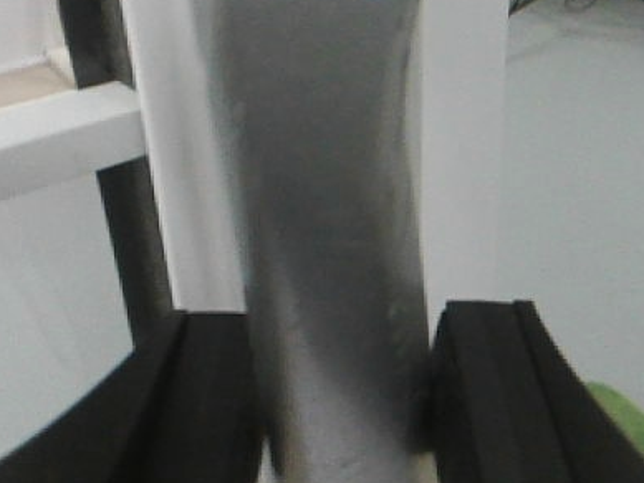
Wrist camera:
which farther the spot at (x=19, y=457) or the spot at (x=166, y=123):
the spot at (x=166, y=123)
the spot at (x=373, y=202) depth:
89 mm
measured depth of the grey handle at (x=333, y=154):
84 mm
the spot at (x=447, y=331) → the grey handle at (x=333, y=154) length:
30 mm
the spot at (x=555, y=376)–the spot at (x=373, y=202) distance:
29 mm
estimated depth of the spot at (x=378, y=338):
97 mm
